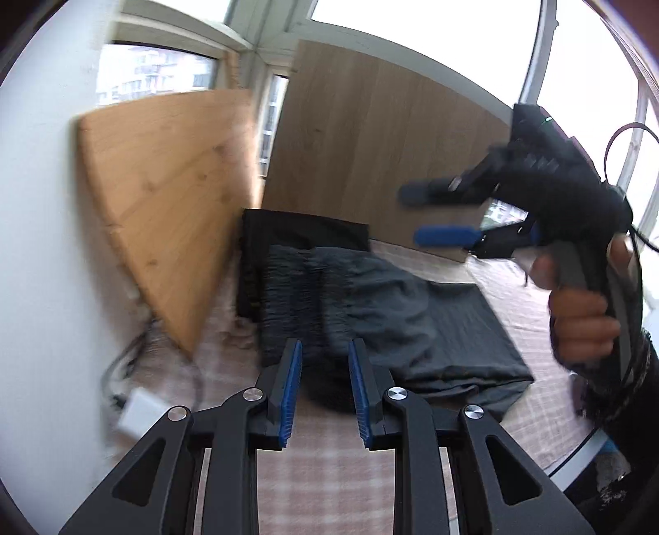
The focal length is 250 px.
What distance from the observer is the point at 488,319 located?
433mm

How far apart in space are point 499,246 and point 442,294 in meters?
0.33

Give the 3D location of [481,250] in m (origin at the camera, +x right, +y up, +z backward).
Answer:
(0.108, 0.018, -0.153)

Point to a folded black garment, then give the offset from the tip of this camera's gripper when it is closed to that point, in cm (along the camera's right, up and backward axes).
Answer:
[305,231], offset (-3.8, 11.4, -31.4)

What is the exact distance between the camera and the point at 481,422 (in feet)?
0.18

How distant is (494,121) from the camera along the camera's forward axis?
41.8cm

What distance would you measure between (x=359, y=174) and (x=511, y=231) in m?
0.42

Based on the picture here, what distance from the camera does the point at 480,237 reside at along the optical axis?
0.15m

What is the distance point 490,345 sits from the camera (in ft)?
1.23

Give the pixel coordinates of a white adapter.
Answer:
[140,408]

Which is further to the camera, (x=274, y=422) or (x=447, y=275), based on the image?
(x=447, y=275)

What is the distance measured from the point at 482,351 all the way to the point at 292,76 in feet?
2.01

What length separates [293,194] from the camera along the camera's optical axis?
1.761 feet

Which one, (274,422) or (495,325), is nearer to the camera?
(274,422)

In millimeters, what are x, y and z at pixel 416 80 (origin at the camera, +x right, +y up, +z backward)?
(183, 399, -381)

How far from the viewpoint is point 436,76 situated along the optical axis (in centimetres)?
38.0

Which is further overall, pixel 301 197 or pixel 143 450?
pixel 301 197

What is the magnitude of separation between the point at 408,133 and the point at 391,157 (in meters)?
0.07

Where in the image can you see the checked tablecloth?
(325, 486)

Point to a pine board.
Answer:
(173, 206)

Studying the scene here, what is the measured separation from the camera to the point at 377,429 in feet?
0.22
